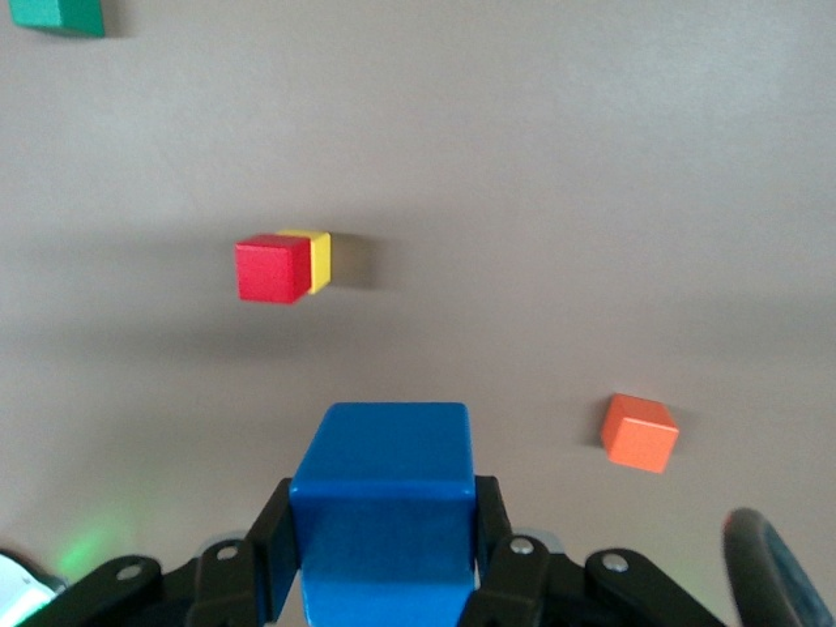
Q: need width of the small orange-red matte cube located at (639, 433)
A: 66mm
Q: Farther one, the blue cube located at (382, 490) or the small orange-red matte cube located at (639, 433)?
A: the small orange-red matte cube
